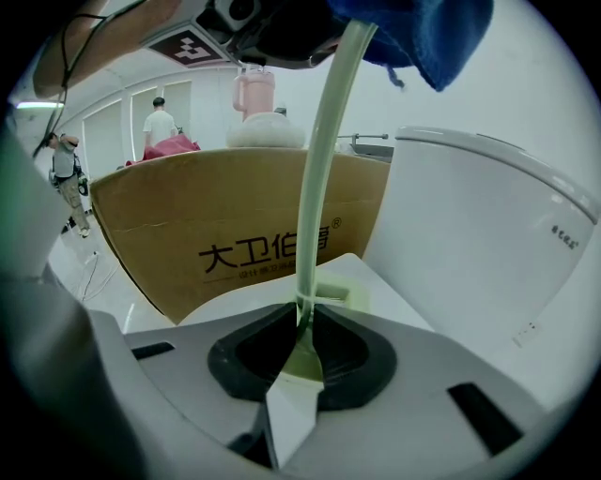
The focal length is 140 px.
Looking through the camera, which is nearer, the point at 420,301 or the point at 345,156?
the point at 420,301

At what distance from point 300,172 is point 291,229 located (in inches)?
5.51

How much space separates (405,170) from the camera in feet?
0.720

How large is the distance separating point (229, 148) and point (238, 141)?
55 millimetres

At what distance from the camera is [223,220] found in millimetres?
286

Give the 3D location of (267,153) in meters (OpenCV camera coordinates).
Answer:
(-0.072, -0.166, 0.254)

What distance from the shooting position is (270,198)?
0.303m

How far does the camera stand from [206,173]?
0.753 feet

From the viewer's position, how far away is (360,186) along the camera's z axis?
0.379 metres

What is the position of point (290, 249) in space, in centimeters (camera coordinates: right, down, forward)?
(-3.5, 3.8, 39.1)

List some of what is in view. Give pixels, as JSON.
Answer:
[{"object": "cloth", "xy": [422, 32]}, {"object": "cardboard box", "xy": [236, 235]}]

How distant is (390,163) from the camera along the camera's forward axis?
0.377 meters

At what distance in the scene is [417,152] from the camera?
0.188 m

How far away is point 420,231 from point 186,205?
45.3 centimetres

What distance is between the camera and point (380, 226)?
0.974 ft

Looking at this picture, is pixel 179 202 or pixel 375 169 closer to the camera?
pixel 179 202

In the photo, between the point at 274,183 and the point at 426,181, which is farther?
the point at 274,183

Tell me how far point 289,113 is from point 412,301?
1.676 meters
